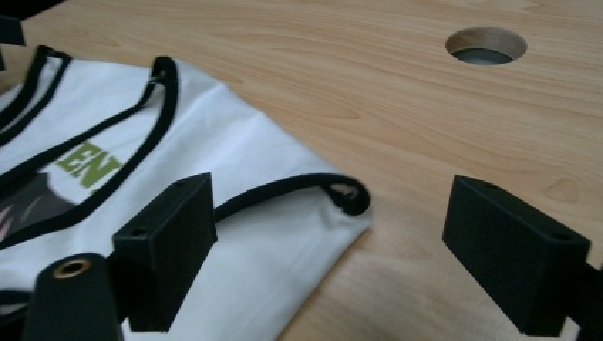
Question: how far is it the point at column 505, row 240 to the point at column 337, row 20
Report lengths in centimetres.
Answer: 24.8 centimetres.

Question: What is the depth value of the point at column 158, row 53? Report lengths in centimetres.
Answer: 29.2 centimetres.

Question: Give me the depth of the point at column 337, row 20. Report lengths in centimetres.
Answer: 27.1 centimetres.

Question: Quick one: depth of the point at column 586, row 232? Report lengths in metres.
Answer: 0.124 metres.

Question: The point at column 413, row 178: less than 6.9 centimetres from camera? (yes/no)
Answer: No.

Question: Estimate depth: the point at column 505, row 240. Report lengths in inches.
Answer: 2.9 inches.

